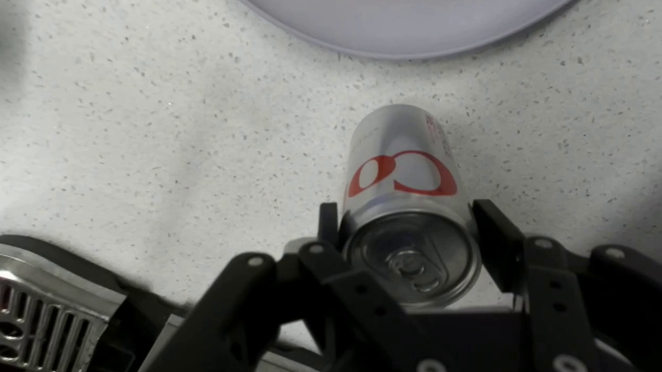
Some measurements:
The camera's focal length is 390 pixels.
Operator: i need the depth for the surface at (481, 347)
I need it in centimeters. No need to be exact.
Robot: 8
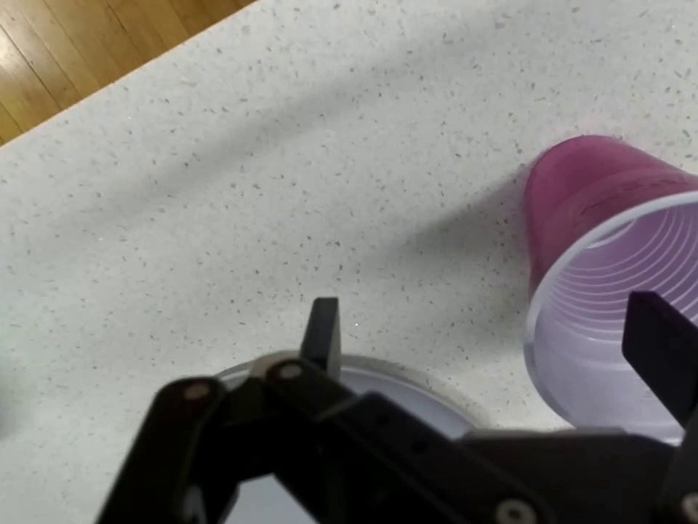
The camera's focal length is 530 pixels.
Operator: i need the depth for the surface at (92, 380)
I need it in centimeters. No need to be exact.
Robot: 36
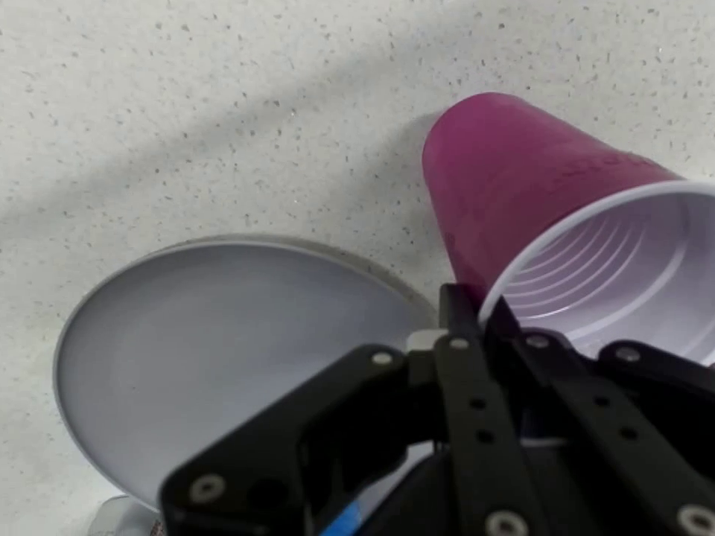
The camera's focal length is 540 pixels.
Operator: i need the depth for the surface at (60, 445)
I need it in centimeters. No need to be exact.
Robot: 40
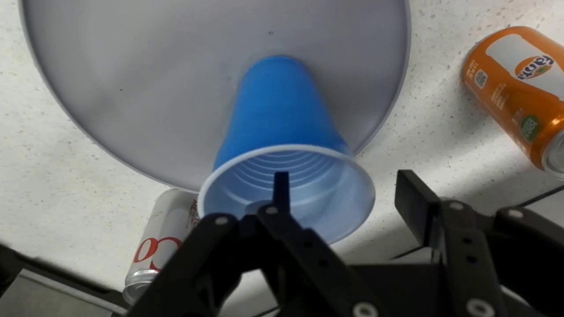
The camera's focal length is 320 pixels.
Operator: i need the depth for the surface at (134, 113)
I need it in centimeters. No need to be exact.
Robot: 27
